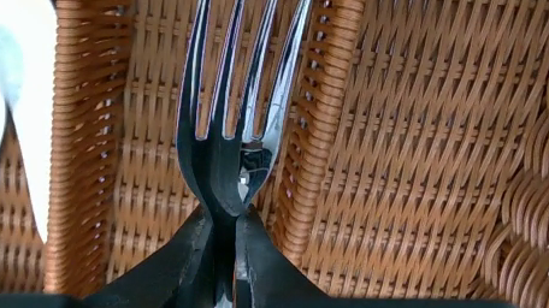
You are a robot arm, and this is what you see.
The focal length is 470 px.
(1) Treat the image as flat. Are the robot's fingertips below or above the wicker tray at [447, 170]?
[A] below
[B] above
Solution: [A]
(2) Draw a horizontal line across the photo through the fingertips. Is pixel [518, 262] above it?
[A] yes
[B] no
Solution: [B]
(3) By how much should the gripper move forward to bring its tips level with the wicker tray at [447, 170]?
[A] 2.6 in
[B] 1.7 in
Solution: [B]
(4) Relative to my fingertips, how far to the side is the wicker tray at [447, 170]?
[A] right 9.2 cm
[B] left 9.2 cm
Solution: [A]
